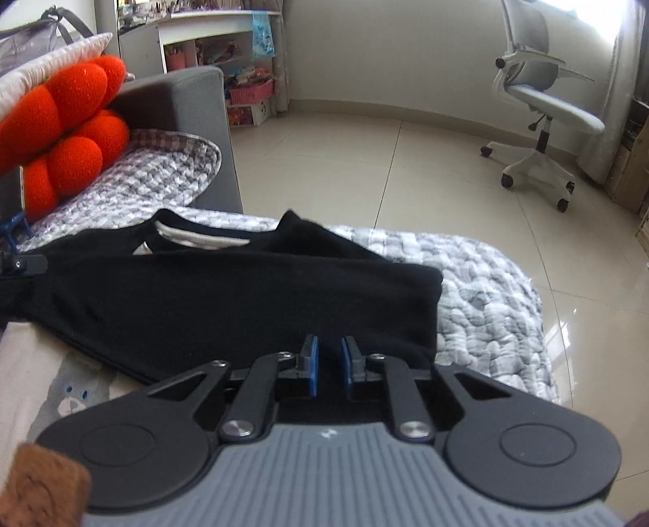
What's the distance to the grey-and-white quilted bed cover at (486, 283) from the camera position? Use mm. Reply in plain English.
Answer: Measured from the camera, the grey-and-white quilted bed cover at (486, 283) is 236 mm away.
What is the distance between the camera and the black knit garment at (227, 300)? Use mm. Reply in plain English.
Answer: The camera is separated from the black knit garment at (227, 300) by 205 mm.
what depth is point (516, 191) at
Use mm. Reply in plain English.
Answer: From the lens, point (516, 191) is about 1152 mm away.
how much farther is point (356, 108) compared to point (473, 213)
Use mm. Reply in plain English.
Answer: With point (473, 213) set to zero depth, point (356, 108) sits at 745 mm.
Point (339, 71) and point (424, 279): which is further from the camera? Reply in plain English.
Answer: Of point (339, 71) and point (424, 279), the more distant from the viewpoint is point (339, 71).
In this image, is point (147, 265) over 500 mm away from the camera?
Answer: No.
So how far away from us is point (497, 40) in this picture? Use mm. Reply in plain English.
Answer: Point (497, 40) sits 1175 mm from the camera.
